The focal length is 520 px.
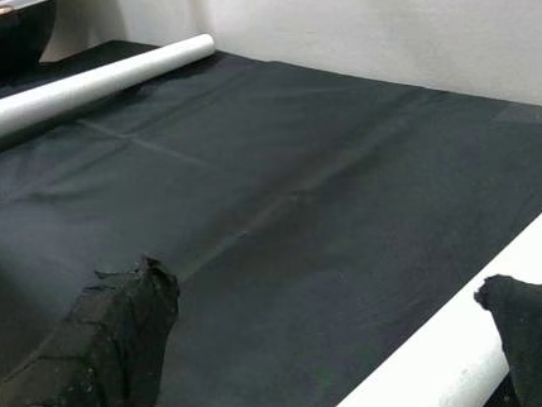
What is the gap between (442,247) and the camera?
303 millimetres

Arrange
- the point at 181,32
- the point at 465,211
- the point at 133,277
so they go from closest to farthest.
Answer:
the point at 133,277
the point at 465,211
the point at 181,32

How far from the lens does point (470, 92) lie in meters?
0.503

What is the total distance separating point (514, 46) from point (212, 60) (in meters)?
0.403

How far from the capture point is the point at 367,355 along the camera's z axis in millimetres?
246

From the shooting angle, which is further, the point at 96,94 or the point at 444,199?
the point at 96,94

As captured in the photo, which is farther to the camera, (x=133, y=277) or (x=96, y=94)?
(x=96, y=94)

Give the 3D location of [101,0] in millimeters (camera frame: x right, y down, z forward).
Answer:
(-267, -321, 835)

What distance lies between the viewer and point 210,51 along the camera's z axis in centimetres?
74.6

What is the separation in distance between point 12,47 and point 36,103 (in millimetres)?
252

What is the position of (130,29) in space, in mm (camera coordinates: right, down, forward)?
(-221, -274, 832)

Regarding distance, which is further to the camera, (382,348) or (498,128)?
(498,128)

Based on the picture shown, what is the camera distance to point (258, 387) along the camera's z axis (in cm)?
23.5

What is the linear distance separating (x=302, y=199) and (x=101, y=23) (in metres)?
0.653

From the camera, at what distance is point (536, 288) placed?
0.294 ft

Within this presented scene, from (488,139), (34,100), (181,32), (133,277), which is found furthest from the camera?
(181,32)

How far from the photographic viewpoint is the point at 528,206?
32.4cm

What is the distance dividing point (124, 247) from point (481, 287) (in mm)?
284

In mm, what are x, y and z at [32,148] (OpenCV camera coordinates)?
(-250, -58, 557)

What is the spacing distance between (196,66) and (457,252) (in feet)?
1.649

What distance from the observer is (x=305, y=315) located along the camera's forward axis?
0.271 metres

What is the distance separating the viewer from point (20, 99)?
60.2cm

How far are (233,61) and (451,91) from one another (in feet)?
1.042
